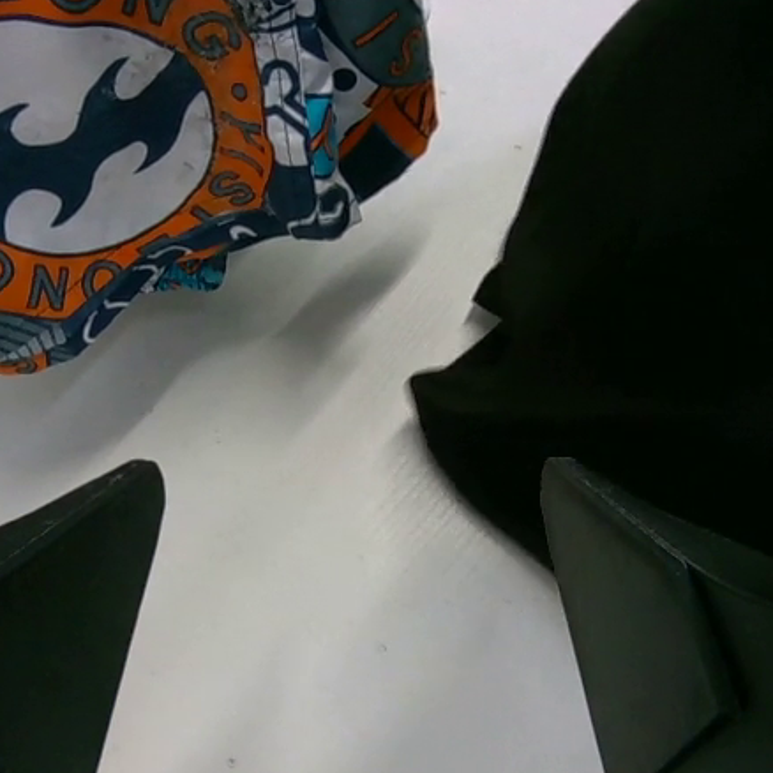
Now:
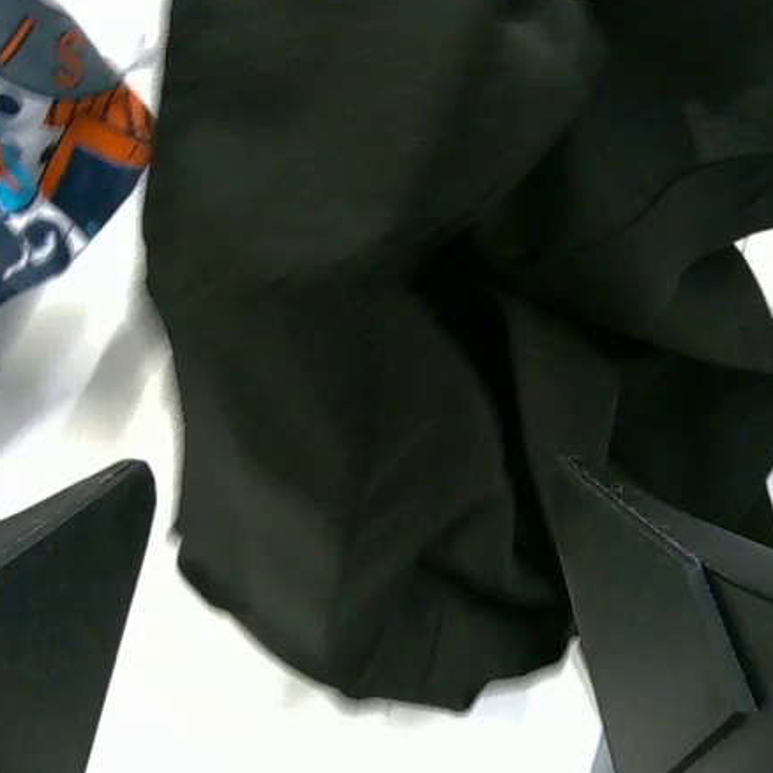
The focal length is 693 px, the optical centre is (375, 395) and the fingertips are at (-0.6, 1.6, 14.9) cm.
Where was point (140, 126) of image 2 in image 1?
[426, 120]
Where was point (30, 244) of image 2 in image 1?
[321, 204]
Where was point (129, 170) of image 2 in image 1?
[404, 156]
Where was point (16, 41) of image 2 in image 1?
[377, 30]
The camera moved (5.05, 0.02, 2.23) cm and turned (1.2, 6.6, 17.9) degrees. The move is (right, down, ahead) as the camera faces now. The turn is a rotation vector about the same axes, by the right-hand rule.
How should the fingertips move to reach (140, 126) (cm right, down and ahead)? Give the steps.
Same point in image 1: (426, 120)
Lens distortion: small
Without the rotation = (426, 120) rotated by (-1.2, -6.6, -17.9) degrees = (263, 145)
Parallax in x = 263 - 140 = 123 px
Pixels from centre = 263 - 375 = -112 px
Depth = (focal length * move right - pixels from centre * move ahead) / parallax = (693 * 5.05 - (-112) * 2.23) / 123 = (3499.65 - (-249.76)) / 123 = 3749.41 / 123 = 30.5 cm
Right of the camera ~ -10.5 cm
Down from the camera ~ -12.0 cm
Offset = (right, down, depth) - fingertips = (-10.5, -12.0, 30.5) - (-0.6, 1.6, 14.9) = (-9.9, -13.6, 15.6) cm
If I closed now, would that point be between the fingertips? no
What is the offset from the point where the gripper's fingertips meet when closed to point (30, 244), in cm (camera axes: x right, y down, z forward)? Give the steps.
Same point in image 1: (321, 204)
Lens distortion: small
Without the rotation = (321, 204) rotated by (-1.2, -6.6, -17.9) degrees = (186, 254)
Parallax in x = 186 - 30 = 156 px
Pixels from centre = 186 - 375 = -189 px
Depth = (focal length * move right - pixels from centre * move ahead) / parallax = (693 * 5.05 - (-189) * 2.23) / 156 = (3499.65 - (-421.47)) / 156 = 3921.12 / 156 = 25.1 cm
Right of the camera = (x - centre x) * depth / focal length = (30 - 375) * 25.1 / 693 = -12.5 cm
Down from the camera = (y - centre y) * depth / focal length = (244 - 395) * 25.1 / 693 = -5.5 cm
Offset = (right, down, depth) - fingertips = (-12.5, -5.5, 25.1) - (-0.6, 1.6, 14.9) = (-11.9, -7.1, 10.2) cm
If I closed now, would that point be between the fingertips? no
